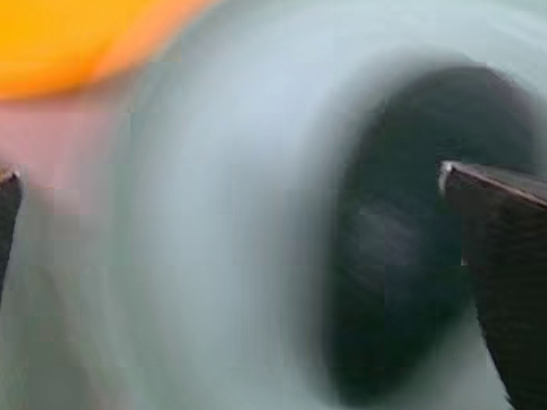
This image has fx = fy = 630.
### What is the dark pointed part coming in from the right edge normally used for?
It is a gripper finger, used for grasping and holding objects.

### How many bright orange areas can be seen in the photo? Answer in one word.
One

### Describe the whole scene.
This is a blurry close-up of a pale, greenish-white rounded surface with a large dark oval area on it. Something bright orange is in the top left, with a pinkish patch below it. Dark gripper tips show at the left and right edges.

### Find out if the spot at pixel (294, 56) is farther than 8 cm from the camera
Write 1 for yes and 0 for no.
1

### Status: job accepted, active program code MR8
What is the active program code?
The code is MR8.

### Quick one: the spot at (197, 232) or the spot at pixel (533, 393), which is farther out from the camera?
spot at (197, 232)

